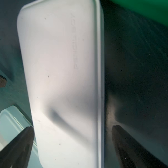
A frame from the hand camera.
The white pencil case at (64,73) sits 5.8 cm from the gripper's fingertips.
